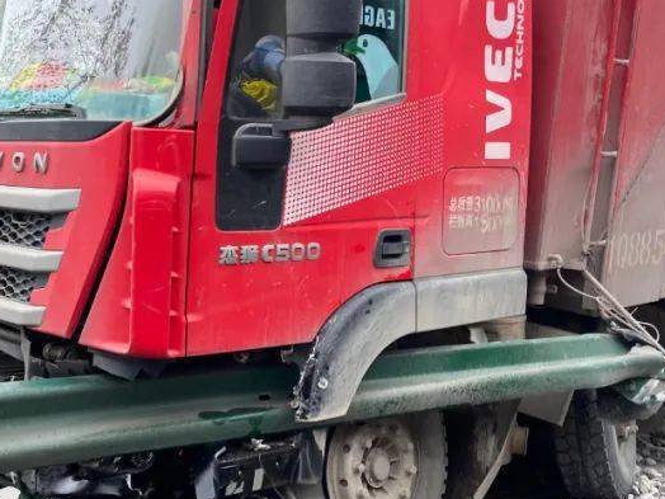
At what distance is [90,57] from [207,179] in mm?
749

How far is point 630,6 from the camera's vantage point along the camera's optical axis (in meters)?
4.55

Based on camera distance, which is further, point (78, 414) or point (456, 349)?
point (456, 349)

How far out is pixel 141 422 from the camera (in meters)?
3.31

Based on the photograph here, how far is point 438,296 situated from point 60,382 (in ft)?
5.02

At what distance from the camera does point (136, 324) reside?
3.01 m

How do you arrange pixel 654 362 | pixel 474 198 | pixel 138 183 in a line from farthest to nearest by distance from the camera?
pixel 654 362, pixel 474 198, pixel 138 183

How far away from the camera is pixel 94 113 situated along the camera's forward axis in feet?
11.0

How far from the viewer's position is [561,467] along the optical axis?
5.35m

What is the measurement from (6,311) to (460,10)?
2082 mm

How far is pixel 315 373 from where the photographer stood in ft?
11.3

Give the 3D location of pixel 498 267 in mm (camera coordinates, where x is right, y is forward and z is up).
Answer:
(710, 4255, -79)

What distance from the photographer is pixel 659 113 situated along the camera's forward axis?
4.83 meters

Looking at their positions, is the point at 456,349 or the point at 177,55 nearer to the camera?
the point at 177,55

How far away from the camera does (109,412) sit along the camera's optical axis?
329 cm

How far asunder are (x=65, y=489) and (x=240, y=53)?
167cm

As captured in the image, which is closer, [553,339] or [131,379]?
[131,379]

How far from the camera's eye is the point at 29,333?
3484 millimetres

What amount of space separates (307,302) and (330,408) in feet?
1.27

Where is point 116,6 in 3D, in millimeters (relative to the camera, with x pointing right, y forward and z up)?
(-776, 3501, 866)

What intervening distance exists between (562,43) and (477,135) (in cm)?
66

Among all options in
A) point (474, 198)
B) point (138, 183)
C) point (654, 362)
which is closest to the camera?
point (138, 183)

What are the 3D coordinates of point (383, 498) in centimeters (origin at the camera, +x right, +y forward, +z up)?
(22, 426, -109)
